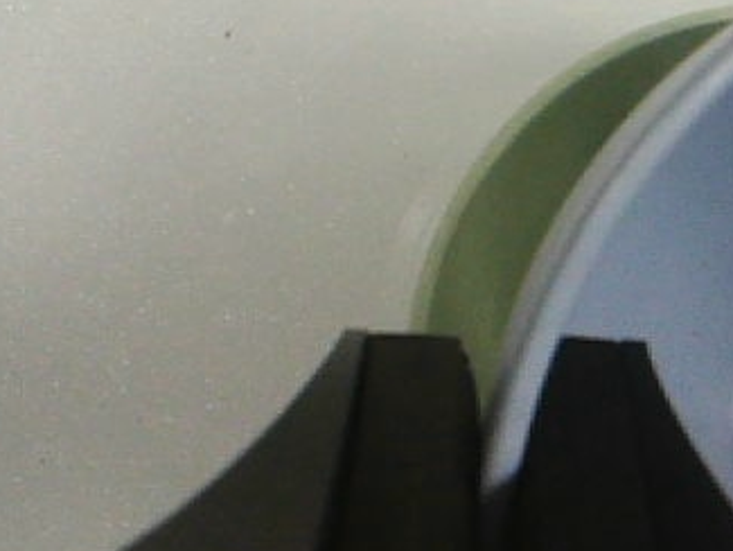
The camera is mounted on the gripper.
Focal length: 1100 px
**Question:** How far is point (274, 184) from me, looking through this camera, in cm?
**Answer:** Roughly 23.8 centimetres.

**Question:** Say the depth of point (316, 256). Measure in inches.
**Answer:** Roughly 9.4 inches.

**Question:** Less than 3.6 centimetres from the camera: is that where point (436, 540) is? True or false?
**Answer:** False.

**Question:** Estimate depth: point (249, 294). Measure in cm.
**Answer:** Roughly 23.9 centimetres.

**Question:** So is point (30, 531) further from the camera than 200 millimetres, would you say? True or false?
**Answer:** True.

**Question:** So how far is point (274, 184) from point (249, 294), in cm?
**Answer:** Roughly 2.4 centimetres.

